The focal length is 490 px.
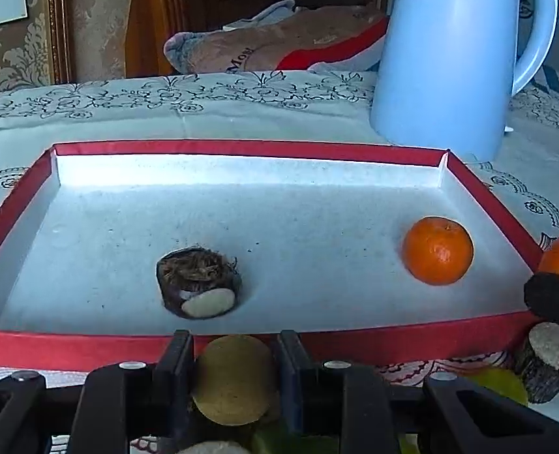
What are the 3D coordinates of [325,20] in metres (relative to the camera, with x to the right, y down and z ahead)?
(0.167, -0.705, 1.570)

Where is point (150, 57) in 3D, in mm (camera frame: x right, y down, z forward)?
(-326, -437, 1174)

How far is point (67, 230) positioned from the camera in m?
0.299

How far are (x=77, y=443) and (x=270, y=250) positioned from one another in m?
0.239

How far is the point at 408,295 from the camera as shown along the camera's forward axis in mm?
277

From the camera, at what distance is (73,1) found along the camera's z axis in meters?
0.999

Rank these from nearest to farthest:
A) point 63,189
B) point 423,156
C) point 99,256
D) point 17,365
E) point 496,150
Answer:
point 17,365 → point 99,256 → point 63,189 → point 423,156 → point 496,150

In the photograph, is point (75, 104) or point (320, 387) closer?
point (320, 387)

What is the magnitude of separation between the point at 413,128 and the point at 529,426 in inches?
16.68

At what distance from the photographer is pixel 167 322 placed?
0.794ft

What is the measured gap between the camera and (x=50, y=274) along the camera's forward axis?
262 mm

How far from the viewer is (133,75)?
1225 mm

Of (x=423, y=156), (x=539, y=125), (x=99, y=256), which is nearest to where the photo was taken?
(x=99, y=256)

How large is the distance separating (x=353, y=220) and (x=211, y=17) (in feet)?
3.700

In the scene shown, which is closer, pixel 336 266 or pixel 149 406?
pixel 149 406

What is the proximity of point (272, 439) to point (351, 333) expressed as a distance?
6.3cm

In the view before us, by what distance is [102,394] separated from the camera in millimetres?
85

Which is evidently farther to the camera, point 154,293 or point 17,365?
point 154,293

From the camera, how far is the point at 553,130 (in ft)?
1.965

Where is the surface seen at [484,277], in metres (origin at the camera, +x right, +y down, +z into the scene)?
(0.134, 0.033, 0.299)

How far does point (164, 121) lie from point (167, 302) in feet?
0.906

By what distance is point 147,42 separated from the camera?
3.797ft

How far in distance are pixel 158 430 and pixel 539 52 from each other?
1.815 ft
